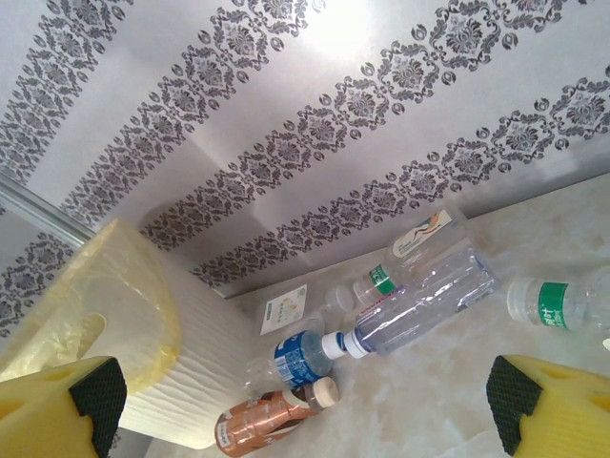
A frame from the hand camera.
- Find: distance between gripper tips and the copper-coloured bottle seen at [261, 419]. Measure in cm.
- ~41cm
- Forward distance along the gripper's axis, fingertips to the blue-labelled bottle seen at [301, 355] (cm)?
- ~28cm
- Figure out whether the bin seen at [115, 304] lies left or right of the hand.
- left
- tcp to the bin seen at [115, 304] along the approach axis, how far
Measure in cm.
- ~29cm
- How far off is the green-labelled bottle seen at [558, 302] from the hand's fingertips (cm)?
- ~29cm
